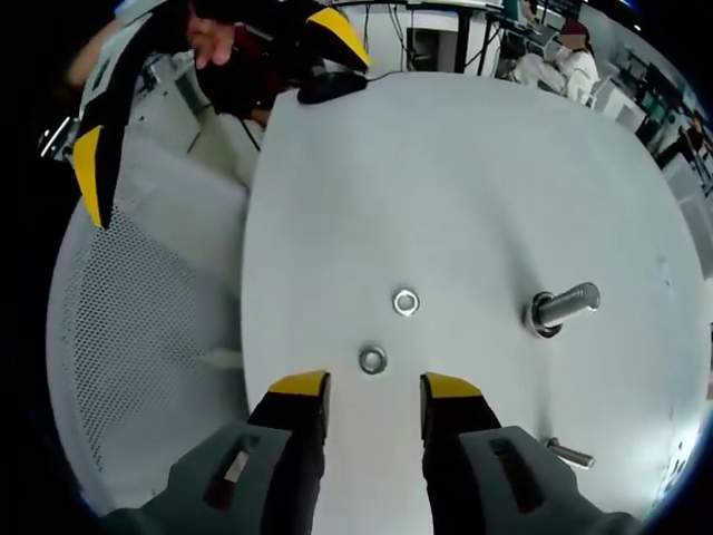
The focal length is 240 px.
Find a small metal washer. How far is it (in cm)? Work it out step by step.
Location: (404, 294)
Edge pixels: (396, 312), (415, 293)
Span in the image = sqrt((415 - 396)^2 + (312 - 293)^2) = 27 px
Real span: about 1.9 cm
Depth = focal length * real span / span in the image = 240 * 1.9 / 27 = 16.9 cm
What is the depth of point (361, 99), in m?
0.27
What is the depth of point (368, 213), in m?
0.19
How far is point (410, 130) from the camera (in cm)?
23.2
